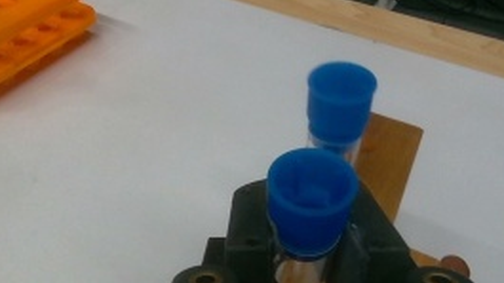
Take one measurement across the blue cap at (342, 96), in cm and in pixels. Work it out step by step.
Real size ≈ 1.5 cm
Edge pixels: (342, 63), (342, 143)
Size in the image = 143 - 63 = 80 px
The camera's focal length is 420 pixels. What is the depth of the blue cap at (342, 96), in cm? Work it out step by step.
Depth = focal length * real size / size in the image = 420 * 1.5 / 80 = 7.9 cm
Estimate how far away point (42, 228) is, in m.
0.217
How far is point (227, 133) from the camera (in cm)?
26.6
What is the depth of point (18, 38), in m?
0.281
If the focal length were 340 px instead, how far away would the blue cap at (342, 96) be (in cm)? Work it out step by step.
Depth = focal length * real size / size in the image = 340 * 1.5 / 80 = 6.4 cm
